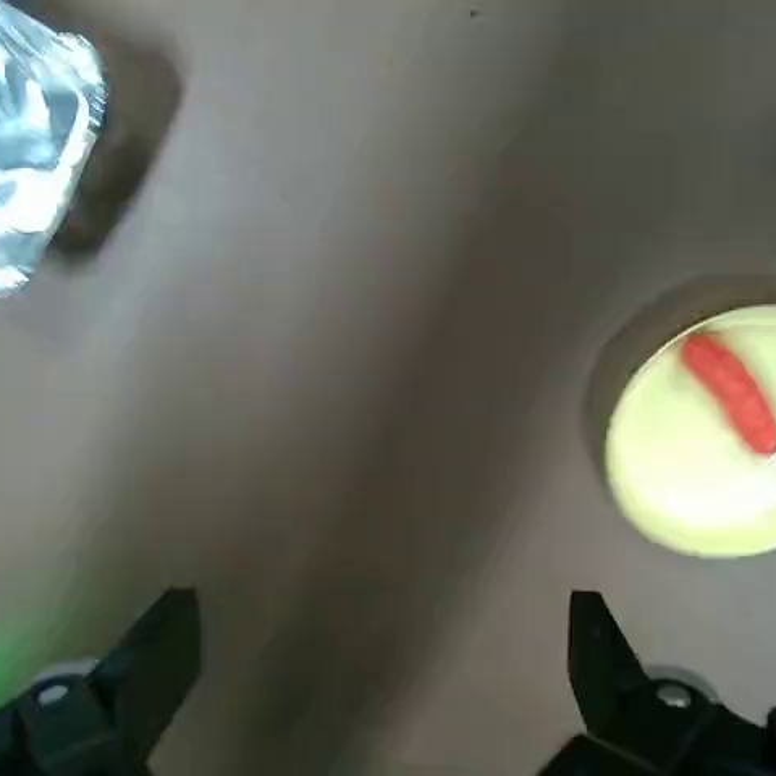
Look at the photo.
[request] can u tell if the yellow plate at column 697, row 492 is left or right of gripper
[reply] Right
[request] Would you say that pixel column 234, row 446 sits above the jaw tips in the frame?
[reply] Yes
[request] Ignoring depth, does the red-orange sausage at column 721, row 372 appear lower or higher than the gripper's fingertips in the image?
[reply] Higher
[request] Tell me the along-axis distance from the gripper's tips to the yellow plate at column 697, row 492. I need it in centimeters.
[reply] 29.4 centimeters
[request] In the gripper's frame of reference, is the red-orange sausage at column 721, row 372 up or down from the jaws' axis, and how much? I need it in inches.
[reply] 1.4 inches up
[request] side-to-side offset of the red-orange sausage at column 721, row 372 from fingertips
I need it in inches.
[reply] 7.6 inches right
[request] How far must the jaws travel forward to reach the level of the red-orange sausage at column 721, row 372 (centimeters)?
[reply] 24.9 centimeters
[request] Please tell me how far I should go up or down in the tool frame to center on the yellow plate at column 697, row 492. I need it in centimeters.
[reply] 5.5 centimeters down
